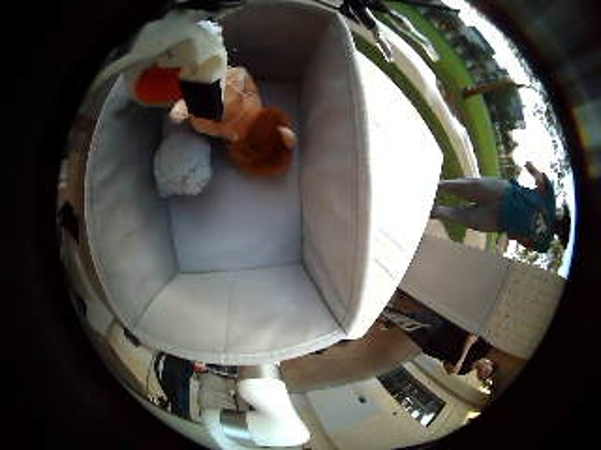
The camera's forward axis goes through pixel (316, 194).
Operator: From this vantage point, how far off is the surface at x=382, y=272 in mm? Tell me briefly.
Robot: The depth at the surface at x=382, y=272 is 324 mm.
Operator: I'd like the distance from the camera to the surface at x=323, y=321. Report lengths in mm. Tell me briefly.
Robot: The depth at the surface at x=323, y=321 is 112 mm.
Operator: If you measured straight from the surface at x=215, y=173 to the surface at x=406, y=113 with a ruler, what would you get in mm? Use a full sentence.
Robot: The straight-line distance between the surface at x=215, y=173 and the surface at x=406, y=113 is 492 mm.
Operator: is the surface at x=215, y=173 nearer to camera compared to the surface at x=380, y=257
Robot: yes
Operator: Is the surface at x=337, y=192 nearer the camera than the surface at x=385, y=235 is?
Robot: yes
